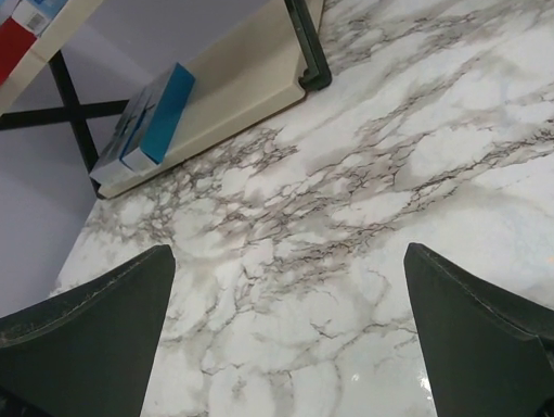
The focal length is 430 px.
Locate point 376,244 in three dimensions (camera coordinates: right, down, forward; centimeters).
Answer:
(7.5, 2.7, 31.5)

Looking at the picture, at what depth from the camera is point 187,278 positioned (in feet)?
1.57

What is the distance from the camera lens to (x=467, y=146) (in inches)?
11.79

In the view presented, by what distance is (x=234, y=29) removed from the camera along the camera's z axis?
0.71 m

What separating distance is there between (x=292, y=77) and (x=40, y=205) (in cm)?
58.0

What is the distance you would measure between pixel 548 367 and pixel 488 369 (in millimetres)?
23

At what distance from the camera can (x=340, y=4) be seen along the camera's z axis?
1.791ft

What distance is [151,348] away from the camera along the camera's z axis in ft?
0.43

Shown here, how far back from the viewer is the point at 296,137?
464 millimetres

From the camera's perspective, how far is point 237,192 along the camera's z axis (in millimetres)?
492

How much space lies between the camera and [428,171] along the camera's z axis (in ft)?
1.03

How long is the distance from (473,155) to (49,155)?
30.97 inches

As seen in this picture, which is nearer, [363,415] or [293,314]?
[363,415]

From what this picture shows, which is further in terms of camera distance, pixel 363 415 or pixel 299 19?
pixel 299 19

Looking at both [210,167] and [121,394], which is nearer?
[121,394]

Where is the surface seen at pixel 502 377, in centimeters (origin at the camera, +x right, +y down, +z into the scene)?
(4.1, 3.1, 7.5)

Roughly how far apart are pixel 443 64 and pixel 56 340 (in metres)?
0.36

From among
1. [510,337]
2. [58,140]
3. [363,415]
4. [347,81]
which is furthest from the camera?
[58,140]

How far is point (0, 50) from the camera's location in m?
0.54

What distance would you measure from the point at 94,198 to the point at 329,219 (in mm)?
658

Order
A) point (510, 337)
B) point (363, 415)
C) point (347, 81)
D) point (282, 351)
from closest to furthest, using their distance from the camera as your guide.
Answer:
point (510, 337) → point (363, 415) → point (282, 351) → point (347, 81)

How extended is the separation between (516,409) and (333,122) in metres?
0.38

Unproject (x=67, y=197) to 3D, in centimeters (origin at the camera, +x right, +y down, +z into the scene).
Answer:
(-40.2, -2.2, 84.3)
